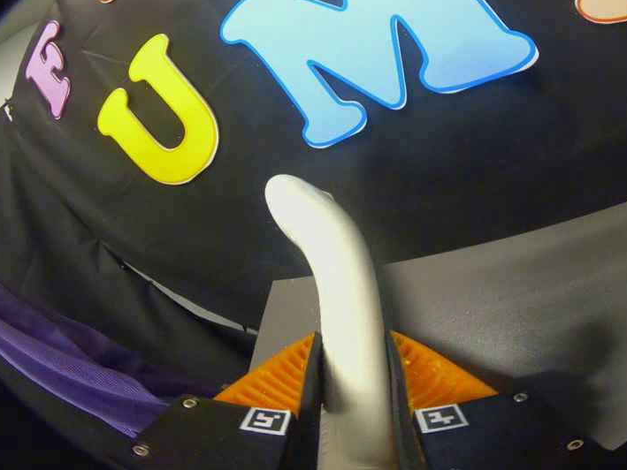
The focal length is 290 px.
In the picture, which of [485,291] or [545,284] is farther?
[485,291]

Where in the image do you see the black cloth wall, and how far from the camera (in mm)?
(485, 148), 337 mm

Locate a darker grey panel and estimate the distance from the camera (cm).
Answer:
(286, 307), 27.3 cm

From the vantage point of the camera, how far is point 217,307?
964mm

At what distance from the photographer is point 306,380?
10.2 centimetres

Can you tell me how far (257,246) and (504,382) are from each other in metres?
0.621

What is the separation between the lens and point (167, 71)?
38.9 centimetres

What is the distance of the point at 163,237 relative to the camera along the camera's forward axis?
2.428 feet

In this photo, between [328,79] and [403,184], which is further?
[403,184]

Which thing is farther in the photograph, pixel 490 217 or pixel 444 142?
pixel 490 217

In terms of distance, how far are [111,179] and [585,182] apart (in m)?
1.037

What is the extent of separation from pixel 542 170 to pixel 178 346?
1.144 metres

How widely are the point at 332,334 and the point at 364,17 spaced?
37.2 cm

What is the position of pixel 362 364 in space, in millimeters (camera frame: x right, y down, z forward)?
(19, 65, 113)

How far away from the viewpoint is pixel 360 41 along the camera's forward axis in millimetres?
278

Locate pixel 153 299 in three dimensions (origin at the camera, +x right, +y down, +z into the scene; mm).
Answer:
(-593, 280, 928)

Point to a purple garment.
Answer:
(43, 347)

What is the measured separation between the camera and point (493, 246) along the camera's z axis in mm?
178

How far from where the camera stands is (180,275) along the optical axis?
853 mm

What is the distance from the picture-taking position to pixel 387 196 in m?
0.466
